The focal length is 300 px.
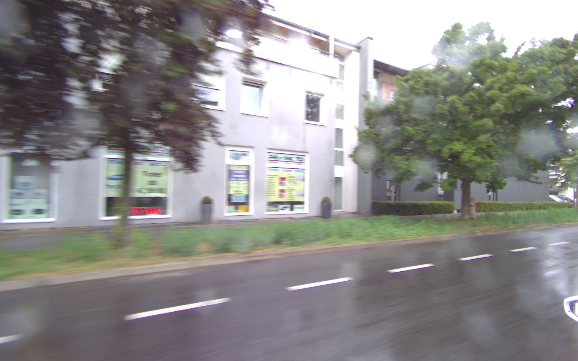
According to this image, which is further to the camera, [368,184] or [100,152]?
[368,184]

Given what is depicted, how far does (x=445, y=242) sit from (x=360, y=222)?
2.22 metres

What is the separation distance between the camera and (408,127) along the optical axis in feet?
31.6

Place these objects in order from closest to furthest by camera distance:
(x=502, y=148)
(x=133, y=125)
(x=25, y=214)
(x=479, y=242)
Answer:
(x=133, y=125) → (x=479, y=242) → (x=25, y=214) → (x=502, y=148)

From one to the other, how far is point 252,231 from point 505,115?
8847 mm

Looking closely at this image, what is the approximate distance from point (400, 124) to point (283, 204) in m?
6.11

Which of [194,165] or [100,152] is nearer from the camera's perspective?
[194,165]

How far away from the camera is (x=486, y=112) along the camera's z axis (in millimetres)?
8878

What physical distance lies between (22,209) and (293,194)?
32.5ft

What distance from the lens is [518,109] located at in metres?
9.36

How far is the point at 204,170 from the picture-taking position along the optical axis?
12.0 meters

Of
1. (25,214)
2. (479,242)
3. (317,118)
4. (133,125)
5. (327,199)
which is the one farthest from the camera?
(317,118)

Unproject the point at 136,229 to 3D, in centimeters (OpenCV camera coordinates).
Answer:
(-329, 96, 630)

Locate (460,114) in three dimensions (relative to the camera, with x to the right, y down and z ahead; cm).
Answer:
(522, -201, 914)

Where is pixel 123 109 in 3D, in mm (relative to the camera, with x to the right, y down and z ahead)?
(-2959, -1253, 5244)

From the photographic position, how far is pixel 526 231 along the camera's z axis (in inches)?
384

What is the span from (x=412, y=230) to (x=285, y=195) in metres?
6.81

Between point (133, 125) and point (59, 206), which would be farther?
point (59, 206)

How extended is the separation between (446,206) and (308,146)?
10.2 meters

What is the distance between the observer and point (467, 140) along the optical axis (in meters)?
9.31

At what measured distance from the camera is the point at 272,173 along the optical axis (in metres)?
13.7

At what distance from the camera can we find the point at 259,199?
13.2 meters

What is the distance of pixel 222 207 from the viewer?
12.3 m
